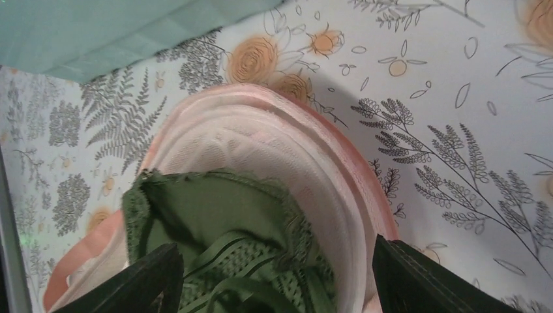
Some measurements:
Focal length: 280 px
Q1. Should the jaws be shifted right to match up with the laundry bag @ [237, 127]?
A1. no

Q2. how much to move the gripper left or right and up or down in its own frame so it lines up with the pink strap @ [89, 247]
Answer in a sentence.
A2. You'd move 16.1 cm to the left and 9.3 cm down.

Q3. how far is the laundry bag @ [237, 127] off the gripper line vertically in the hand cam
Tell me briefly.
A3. 2.1 cm up in the tool frame.

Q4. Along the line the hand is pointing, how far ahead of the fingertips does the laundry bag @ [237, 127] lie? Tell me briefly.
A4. 7.4 cm more.

